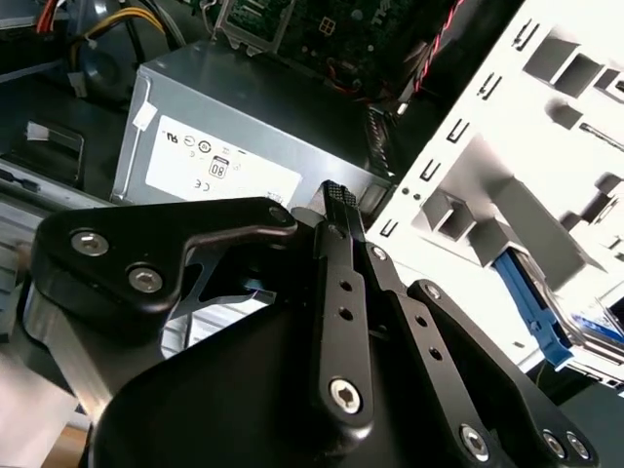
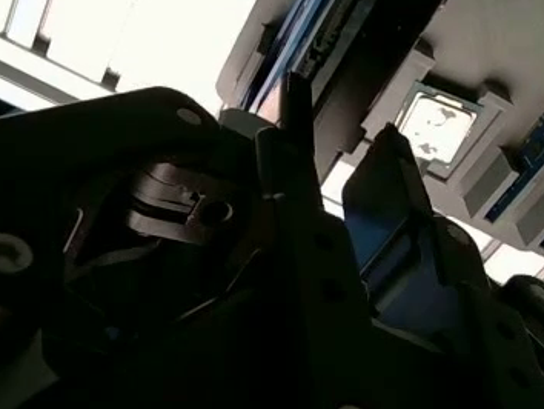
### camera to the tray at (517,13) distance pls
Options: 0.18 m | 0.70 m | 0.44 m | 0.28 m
0.28 m

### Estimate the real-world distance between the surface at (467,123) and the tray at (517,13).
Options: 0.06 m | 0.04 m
0.06 m

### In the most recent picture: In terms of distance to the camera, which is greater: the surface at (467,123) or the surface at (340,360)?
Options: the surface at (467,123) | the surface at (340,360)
the surface at (467,123)

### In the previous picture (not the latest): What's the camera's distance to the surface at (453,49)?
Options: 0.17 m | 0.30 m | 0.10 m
0.17 m

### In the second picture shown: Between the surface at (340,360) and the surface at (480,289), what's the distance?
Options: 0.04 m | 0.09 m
0.04 m

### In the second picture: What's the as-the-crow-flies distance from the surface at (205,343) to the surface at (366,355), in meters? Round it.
0.02 m.

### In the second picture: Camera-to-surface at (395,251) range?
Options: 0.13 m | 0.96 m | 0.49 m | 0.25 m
0.13 m

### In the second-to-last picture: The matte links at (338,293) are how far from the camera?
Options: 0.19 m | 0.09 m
0.09 m

